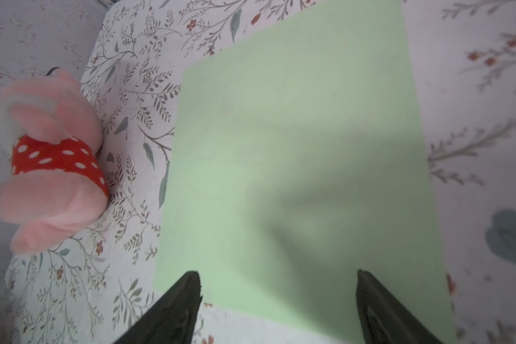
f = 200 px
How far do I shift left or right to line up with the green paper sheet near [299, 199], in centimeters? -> right 1.4 cm
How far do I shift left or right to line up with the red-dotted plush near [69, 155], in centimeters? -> left 20.3 cm
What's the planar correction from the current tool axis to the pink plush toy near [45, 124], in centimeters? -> left 22.0 cm; up 3.5 cm
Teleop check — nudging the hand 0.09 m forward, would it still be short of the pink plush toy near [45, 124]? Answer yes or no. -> yes
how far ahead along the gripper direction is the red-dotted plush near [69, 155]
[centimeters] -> roughly 12.3 cm
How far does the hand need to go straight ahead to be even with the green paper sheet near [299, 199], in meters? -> roughly 0.040 m
